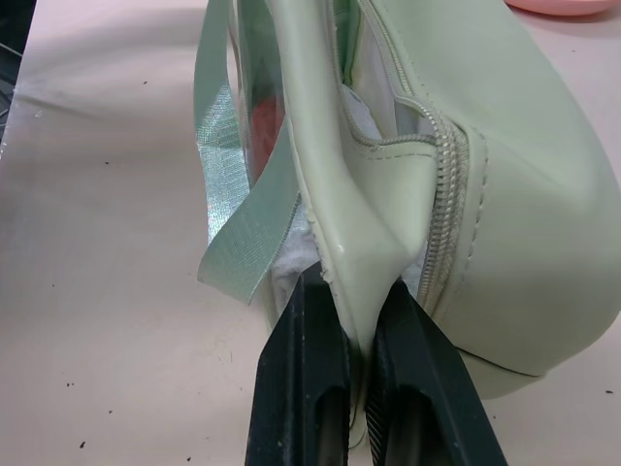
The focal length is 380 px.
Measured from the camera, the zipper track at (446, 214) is 76 mm away.
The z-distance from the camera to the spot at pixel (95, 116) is 284 mm.
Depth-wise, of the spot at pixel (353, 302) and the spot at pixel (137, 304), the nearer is the spot at pixel (353, 302).
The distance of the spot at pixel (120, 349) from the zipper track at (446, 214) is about 177 mm.
